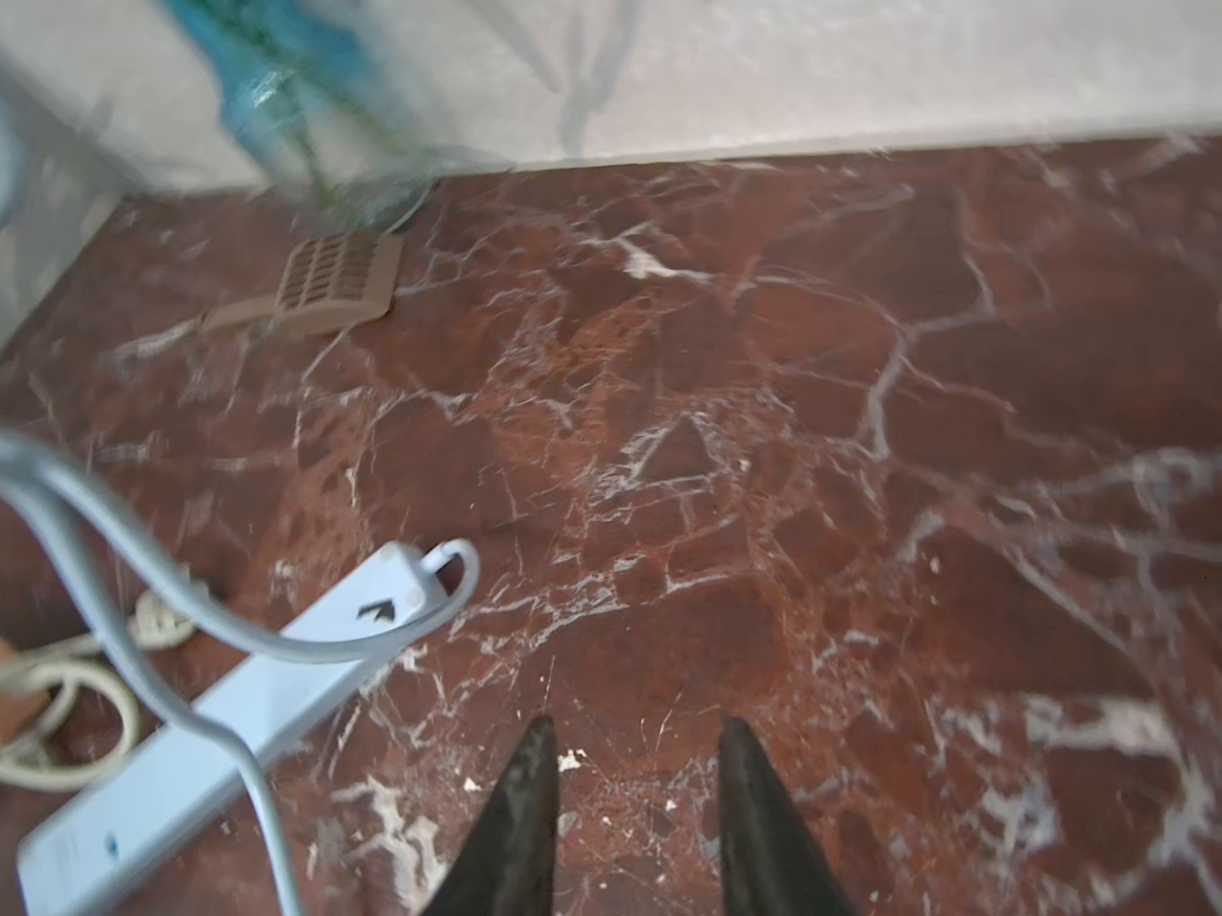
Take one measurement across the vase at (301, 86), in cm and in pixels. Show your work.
True span ≈ 12.0 cm
Edge pixels: (230, 134), (361, 46)
Apparent span = √((361 - 230)² + (134 - 46)²) = 158 px
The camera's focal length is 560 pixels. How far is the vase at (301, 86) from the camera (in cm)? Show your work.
Distance from the camera = focal length · true span / apparent span = 560 · 12.0 / 158 = 42.5 cm
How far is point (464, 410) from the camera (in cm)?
38.6
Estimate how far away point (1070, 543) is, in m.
0.26
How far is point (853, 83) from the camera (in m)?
0.41
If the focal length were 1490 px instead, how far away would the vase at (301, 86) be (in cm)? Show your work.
Distance from the camera = focal length · true span / apparent span = 1490 · 12.0 / 158 = 113.2 cm
